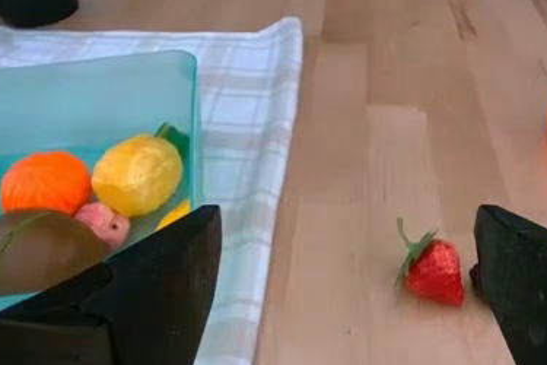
For the fingers to point right at the strawberry @ 431,275, the wrist-cam view says move down.
The lateral correction needed for the strawberry @ 431,275 is to the right.
The lemon @ 139,167 lies to the gripper's left.
Projected onto the approach axis, the distance from the fingertips to the strawberry @ 431,275 comes to 116 mm.
The gripper's remaining advance to be level with the lemon @ 139,167 is 160 mm.
